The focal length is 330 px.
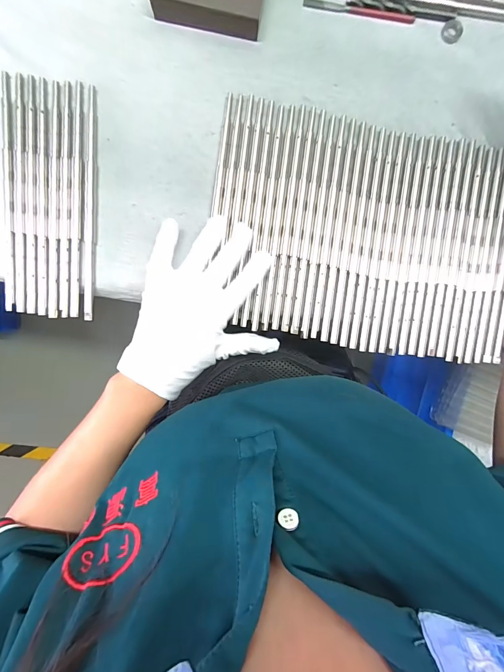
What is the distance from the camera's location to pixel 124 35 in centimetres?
30.5

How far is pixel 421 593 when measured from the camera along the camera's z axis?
142 mm

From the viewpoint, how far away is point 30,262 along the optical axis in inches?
12.03

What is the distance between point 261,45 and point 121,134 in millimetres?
157

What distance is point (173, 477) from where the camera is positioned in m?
0.20

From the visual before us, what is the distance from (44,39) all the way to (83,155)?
0.352ft

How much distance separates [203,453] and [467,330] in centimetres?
28.6

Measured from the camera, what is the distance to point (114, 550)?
0.18m

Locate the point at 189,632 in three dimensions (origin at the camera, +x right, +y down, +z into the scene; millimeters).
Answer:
(-28, 131, 146)

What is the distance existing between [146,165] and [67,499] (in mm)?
305

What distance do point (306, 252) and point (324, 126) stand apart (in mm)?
121

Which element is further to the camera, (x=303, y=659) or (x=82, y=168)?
(x=82, y=168)

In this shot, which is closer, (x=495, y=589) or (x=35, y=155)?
(x=495, y=589)

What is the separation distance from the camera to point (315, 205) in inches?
12.52

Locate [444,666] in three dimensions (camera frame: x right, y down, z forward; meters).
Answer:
(0.065, 0.111, 0.111)

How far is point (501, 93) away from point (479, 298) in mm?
203

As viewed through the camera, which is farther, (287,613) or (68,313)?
(68,313)

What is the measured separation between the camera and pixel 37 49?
300 mm

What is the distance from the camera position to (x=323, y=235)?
1.049 feet

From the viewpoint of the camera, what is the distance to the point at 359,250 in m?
0.32

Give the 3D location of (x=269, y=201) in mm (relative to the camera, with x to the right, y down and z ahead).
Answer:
(16, -128, 315)
